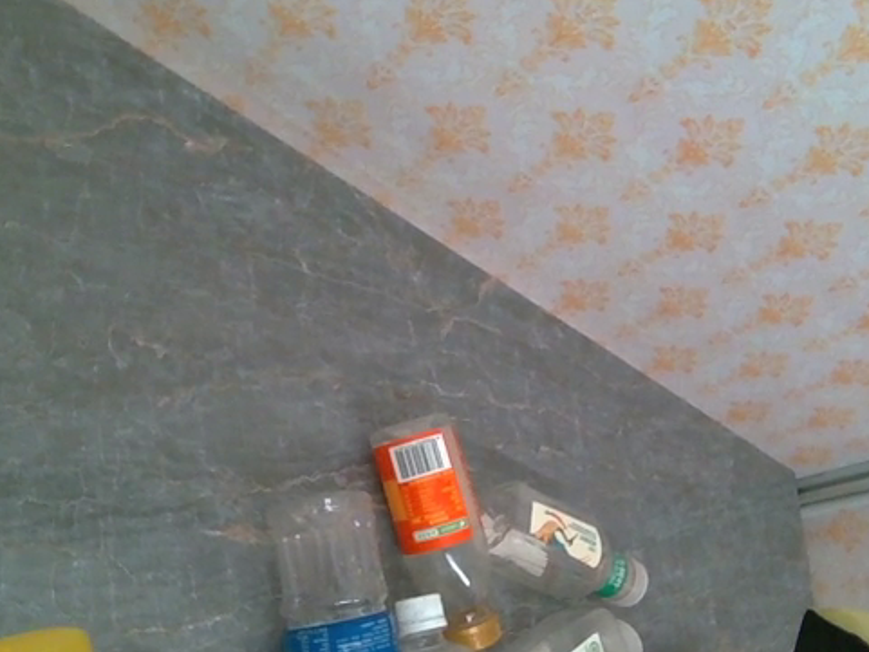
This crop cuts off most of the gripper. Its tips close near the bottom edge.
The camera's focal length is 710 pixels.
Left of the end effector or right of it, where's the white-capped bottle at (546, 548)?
Right

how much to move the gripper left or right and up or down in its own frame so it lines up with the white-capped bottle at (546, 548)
Right: 8 cm and down: 26 cm

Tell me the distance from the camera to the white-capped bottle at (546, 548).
51 cm

